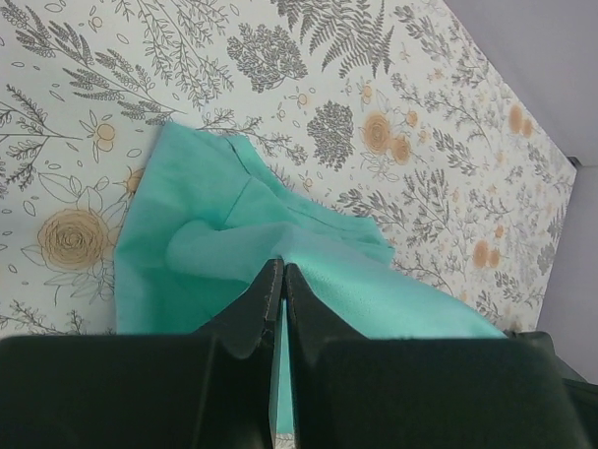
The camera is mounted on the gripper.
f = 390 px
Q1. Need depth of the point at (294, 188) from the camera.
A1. Its depth is about 33.7 cm.

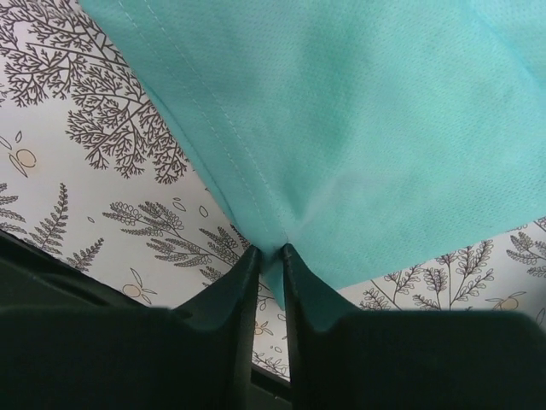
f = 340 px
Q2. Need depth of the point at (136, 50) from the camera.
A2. Its depth is about 11.1 cm.

